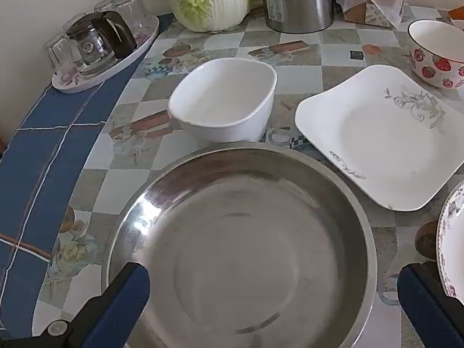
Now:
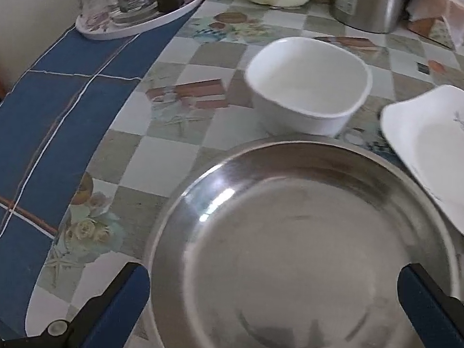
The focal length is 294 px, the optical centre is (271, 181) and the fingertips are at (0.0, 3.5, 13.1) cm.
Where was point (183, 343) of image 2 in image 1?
[137, 331]
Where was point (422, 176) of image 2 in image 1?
[343, 159]
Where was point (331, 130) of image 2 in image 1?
[250, 134]
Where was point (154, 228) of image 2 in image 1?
[109, 239]
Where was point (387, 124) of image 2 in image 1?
[299, 118]
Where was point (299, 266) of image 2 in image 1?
[228, 258]
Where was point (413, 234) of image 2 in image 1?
[330, 215]
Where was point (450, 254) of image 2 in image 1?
[365, 228]
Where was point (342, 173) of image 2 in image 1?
[260, 170]
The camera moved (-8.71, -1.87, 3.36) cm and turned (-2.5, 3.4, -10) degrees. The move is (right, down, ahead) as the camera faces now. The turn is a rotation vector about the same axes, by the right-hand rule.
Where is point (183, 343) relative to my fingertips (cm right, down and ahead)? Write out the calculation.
Same point in image 1: (137, 331)
Lens distortion: too large to triangulate
Depth ≈ 17.8 cm
Right of the camera ≈ -6.2 cm
Down from the camera ≈ 11.5 cm
Offset = (right, down, depth) - fingertips = (-6.2, 11.5, 17.8) - (0.0, 3.5, 13.1) = (-6.2, 8.0, 4.7) cm
If I closed now, would that point be between the fingertips? no
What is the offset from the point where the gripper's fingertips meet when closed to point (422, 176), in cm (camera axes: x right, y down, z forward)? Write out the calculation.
Same point in image 1: (343, 159)
Lens distortion: too large to triangulate
Depth ≈ 26.0 cm
Right of the camera ≈ 14.7 cm
Down from the camera ≈ -0.4 cm
Offset = (right, down, depth) - fingertips = (14.7, -0.4, 26.0) - (0.0, 3.5, 13.1) = (14.7, -3.9, 12.9) cm
If I closed now, would that point be between the fingertips? no
